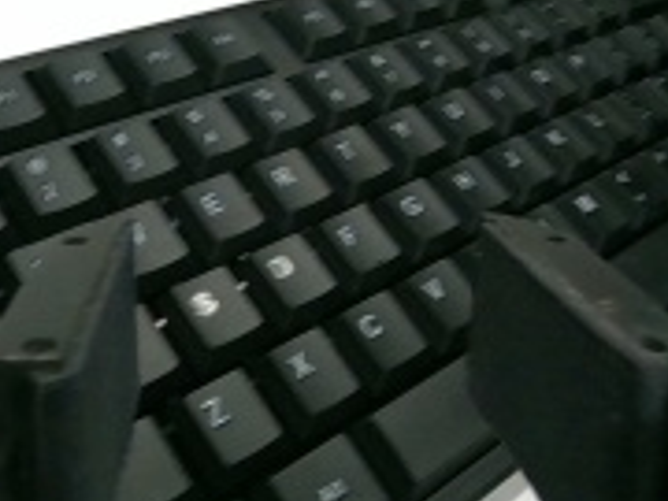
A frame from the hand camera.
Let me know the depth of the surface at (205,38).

It's roughly 189 mm from the lens.

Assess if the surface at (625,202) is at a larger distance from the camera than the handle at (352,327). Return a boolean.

I'd need a view that shows the handle, and this one doesn't.

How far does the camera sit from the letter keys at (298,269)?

It's about 161 mm away.

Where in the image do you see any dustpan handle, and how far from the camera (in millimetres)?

I can't tell, because I don't see any dustpan handle.

